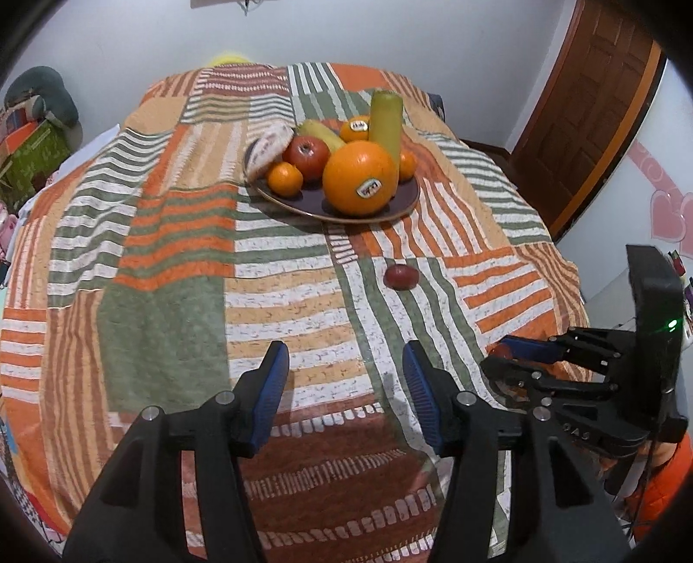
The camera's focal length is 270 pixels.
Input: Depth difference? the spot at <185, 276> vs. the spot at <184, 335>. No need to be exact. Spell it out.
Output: Twenty-five millimetres
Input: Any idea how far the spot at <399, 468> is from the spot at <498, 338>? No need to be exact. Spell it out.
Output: One hundred forty-seven millimetres
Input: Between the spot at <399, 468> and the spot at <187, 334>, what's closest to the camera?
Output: The spot at <399, 468>
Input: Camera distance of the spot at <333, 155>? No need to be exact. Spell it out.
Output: Two hundred three millimetres
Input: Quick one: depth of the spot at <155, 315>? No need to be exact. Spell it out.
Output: One hundred fifty-four millimetres
